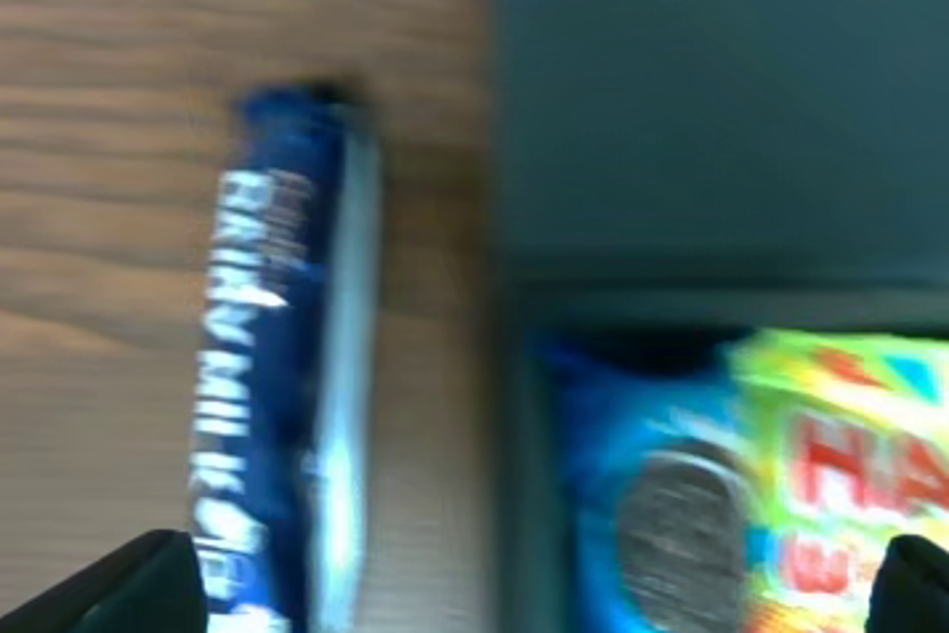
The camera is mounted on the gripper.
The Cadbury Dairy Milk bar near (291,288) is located 11.9 cm from the end effector's fingertips.
